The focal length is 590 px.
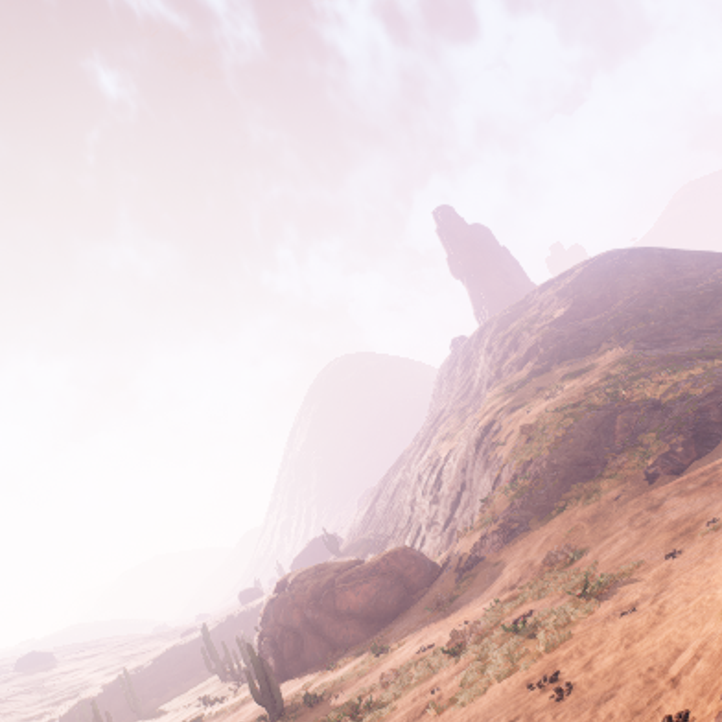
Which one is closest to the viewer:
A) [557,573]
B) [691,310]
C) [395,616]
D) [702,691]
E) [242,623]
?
[702,691]

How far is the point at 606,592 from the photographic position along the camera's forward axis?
1661 centimetres

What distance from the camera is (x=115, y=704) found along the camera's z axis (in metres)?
64.3

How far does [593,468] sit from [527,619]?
16.5 m

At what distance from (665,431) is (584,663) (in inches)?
917

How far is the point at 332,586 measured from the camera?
33.9 meters

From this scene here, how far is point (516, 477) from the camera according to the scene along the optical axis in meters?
36.2

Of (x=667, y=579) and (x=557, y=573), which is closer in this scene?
(x=667, y=579)

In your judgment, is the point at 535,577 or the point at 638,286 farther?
the point at 638,286

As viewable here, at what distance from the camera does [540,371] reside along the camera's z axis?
59.9m

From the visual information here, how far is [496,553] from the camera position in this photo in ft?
99.2

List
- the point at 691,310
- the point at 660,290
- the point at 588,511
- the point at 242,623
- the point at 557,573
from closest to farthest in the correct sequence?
1. the point at 557,573
2. the point at 588,511
3. the point at 691,310
4. the point at 660,290
5. the point at 242,623

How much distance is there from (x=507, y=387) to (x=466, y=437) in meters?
8.00

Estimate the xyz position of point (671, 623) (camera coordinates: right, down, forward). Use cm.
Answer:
(653, 551, 1202)

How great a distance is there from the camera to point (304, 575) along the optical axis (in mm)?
35933

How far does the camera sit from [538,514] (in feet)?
103

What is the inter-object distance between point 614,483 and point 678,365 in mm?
16114

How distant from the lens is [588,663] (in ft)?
40.5

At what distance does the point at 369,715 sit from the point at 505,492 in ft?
64.3

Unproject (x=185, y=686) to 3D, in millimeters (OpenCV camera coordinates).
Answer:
(-18784, 35417, 65898)

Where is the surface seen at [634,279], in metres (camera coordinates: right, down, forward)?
(32.66, -9.60, 67.81)

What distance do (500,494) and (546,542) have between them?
8.88 meters

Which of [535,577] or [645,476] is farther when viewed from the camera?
[645,476]
